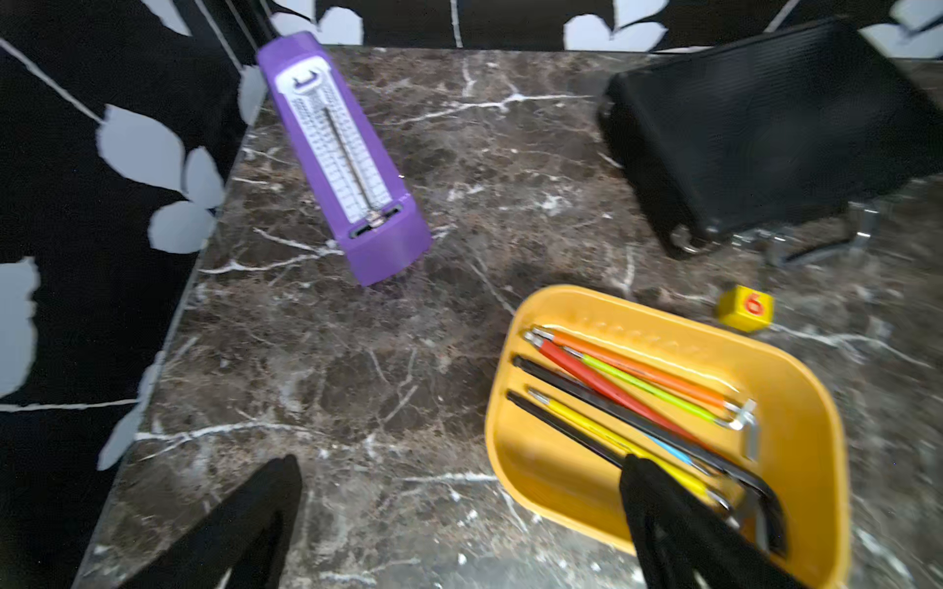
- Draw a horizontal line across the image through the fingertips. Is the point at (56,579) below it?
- yes
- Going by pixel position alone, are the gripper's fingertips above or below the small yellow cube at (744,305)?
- below
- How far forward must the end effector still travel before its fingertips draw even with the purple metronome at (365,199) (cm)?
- 22.3 cm
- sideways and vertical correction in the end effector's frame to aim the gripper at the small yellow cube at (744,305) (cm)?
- 25.8 cm to the right / 6.3 cm down
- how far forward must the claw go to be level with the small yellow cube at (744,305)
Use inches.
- 7.9 in
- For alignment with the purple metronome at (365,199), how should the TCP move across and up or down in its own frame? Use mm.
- 85 mm to the left / 23 mm up
